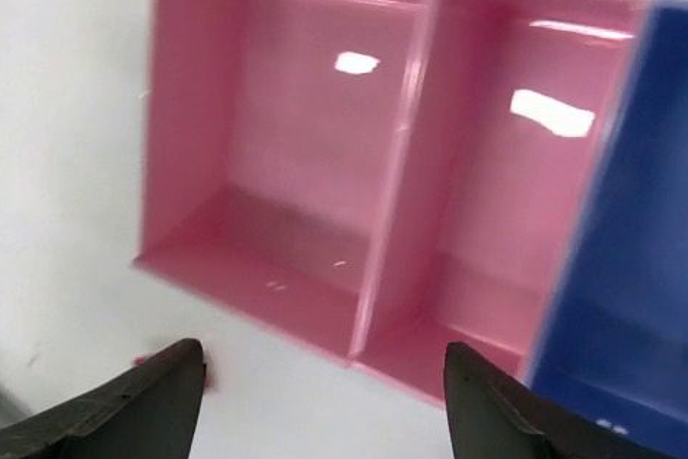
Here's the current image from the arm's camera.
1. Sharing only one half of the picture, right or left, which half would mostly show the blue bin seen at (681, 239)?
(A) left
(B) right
(B)
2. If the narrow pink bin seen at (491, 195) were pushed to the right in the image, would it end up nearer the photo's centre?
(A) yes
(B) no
(B)
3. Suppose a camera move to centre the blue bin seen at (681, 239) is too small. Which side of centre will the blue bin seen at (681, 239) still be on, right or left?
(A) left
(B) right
(B)
